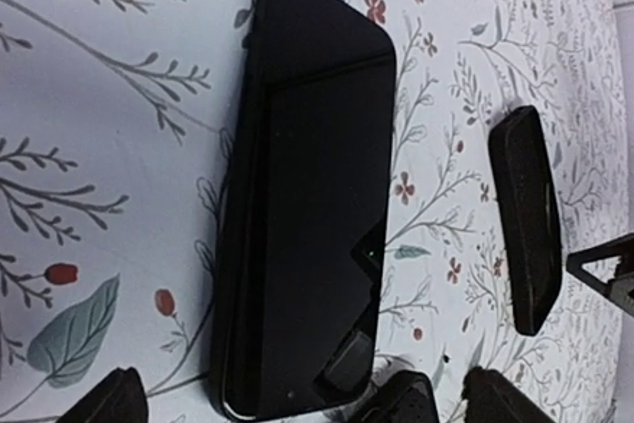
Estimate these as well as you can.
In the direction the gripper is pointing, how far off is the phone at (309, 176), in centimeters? 7.8 cm
